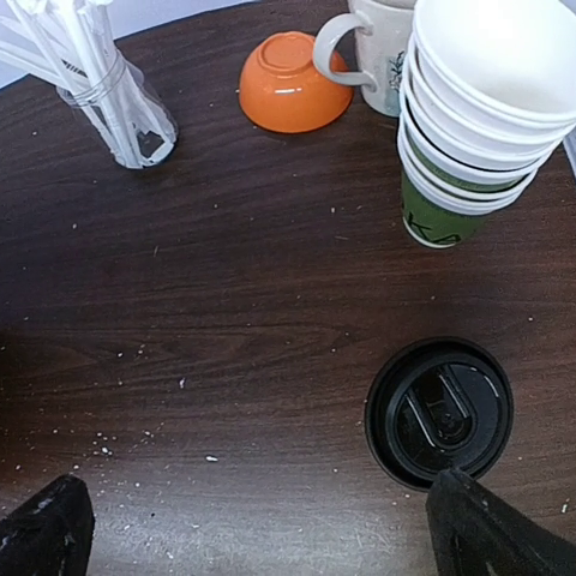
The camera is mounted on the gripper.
Q1. Camera-relative depth: does the lid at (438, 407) move closer or farther to get to the orange bowl at (287, 99)?
A1. farther

Q2. Horizontal direction for moving the orange bowl at (287, 99) to the mug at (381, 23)? (left/right)
A2. right

Q3. For avoiding the lid, which lateral direction is correct for the gripper?
A3. left

